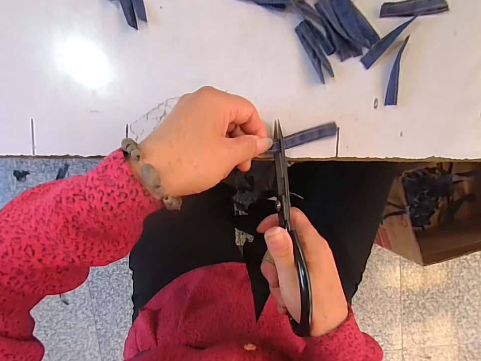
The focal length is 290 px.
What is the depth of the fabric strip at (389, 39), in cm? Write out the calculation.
Edges: (415, 15), (364, 67)
True size ≈ 6.6 cm
Size in pixels = √((415 - 364)² + (67 - 15)²) = 73 px
Depth = focal length · true size / size in pixels = 290 · 6.6 / 73 = 26.2 cm
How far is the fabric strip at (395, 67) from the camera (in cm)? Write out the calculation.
Edges: (405, 37), (393, 106)
True size ≈ 6.4 cm
Size in pixels = √((405 - 393)² + (106 - 37)²) = 70 px
Depth = focal length · true size / size in pixels = 290 · 6.4 / 70 = 26.5 cm
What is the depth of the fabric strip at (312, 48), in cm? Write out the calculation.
Edges: (302, 20), (331, 77)
True size ≈ 5.8 cm
Size in pixels = √((331 - 302)² + (77 - 20)²) = 64 px
Depth = focal length · true size / size in pixels = 290 · 5.8 / 64 = 26.3 cm
